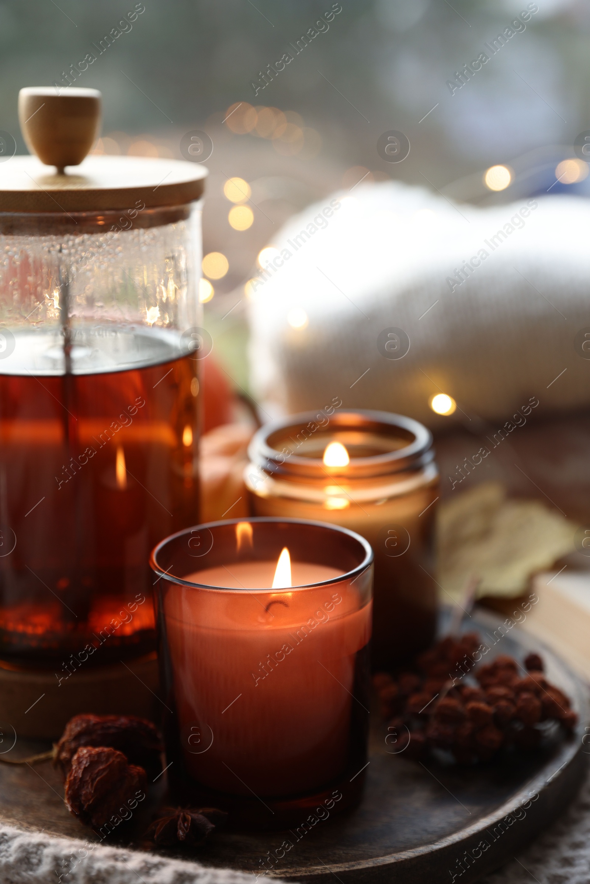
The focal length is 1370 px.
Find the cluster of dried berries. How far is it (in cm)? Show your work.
Location: (469, 705)
Opposite edges: (380, 702), (570, 703)
Size in pixels = √((570 − 380)² + (703 − 702)²) = 190 px
Real size ≈ 7.0 cm
Distance from the camera = focal length × real size / size in pixels = 1370 × 7.0 / 190 = 50.5 cm
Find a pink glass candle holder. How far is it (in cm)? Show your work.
Location: (264, 664)
Opposite edges: (259, 518), (273, 825)
Size in pixels = √((273 − 259)² + (825 − 518)²) = 307 px
Real size ≈ 10.4 cm
Distance from the camera = focal length × real size / size in pixels = 1370 × 10.4 / 307 = 46.4 cm
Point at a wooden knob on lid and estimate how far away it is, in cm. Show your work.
Location: (59, 123)
Opposite edges: (18, 101), (94, 142)
Size in pixels = √((94 − 18)² + (142 − 101)²) = 86 px
Real size ≈ 3.1 cm
Distance from the camera = focal length × real size / size in pixels = 1370 × 3.1 / 86 = 49.4 cm
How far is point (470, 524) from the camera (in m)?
0.69
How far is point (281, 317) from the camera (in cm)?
71.3
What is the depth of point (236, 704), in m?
0.46
